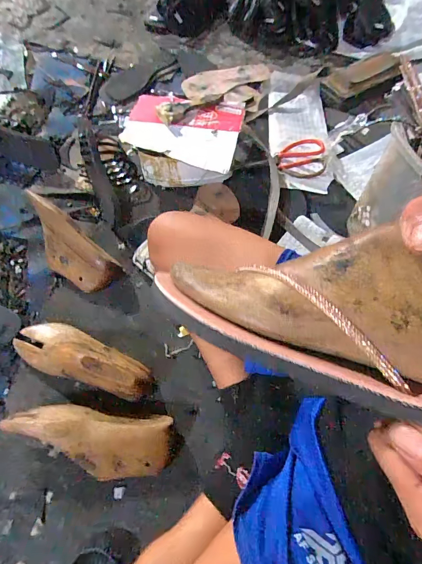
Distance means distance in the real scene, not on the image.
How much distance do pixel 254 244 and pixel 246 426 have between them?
0.252m

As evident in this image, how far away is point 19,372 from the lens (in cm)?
53.4

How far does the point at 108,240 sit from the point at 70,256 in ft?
0.255

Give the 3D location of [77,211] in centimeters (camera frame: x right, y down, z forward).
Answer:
(-26.2, -13.8, 64.6)

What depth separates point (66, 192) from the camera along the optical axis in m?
0.667

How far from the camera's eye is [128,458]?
454mm

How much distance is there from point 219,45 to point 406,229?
96.9 centimetres

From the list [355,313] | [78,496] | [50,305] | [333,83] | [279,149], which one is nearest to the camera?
[355,313]

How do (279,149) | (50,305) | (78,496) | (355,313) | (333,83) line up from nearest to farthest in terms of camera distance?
(355,313), (78,496), (50,305), (279,149), (333,83)

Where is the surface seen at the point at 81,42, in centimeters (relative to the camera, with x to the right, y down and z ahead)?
(-34.9, -64.2, 88.5)

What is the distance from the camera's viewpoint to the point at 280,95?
0.815 meters

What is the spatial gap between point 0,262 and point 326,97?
32.06 inches

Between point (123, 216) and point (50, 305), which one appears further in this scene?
point (123, 216)

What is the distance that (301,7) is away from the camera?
3.001 ft

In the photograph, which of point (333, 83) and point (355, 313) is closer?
point (355, 313)

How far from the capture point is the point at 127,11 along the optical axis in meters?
0.966

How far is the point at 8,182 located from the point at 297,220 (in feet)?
1.927

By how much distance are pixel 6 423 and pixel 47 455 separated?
0.271ft

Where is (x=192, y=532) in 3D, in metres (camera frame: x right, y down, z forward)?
(-0.021, 0.271, 0.358)

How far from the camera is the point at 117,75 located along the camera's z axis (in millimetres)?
831

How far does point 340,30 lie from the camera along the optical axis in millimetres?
983

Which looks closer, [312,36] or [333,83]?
[333,83]

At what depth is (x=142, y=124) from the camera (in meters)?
0.633
